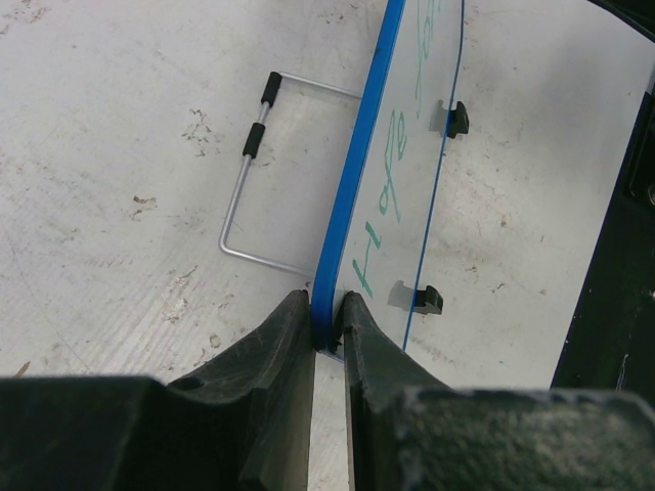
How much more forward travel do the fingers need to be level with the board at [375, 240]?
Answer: Estimated 24 mm.
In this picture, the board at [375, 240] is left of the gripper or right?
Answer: My answer: right.
